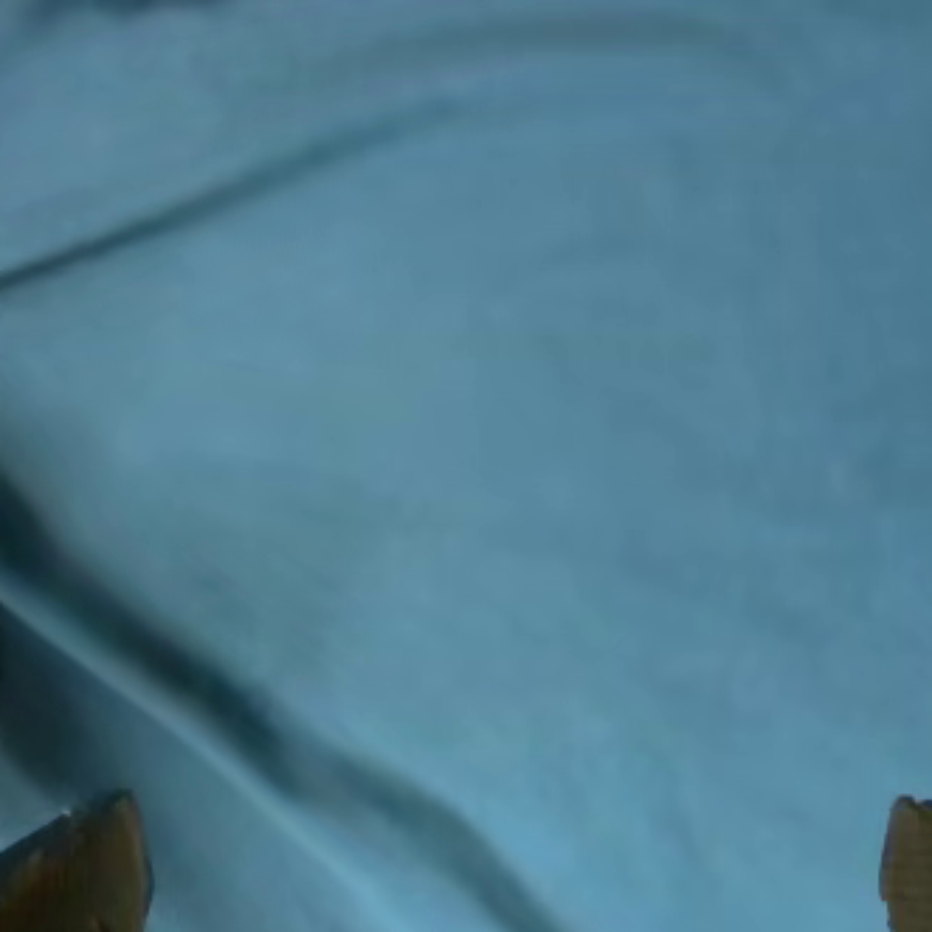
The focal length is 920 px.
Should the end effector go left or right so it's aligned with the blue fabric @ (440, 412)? Left.
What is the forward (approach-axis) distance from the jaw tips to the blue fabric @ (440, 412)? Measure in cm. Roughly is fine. 19 cm.
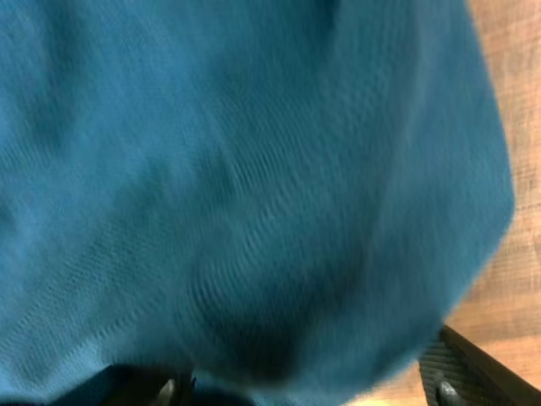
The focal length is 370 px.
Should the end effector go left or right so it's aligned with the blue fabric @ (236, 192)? Left.
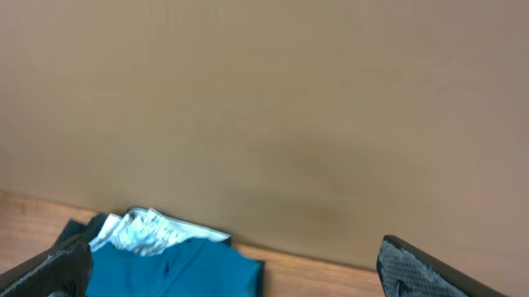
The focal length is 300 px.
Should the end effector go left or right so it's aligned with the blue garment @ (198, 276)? Left.
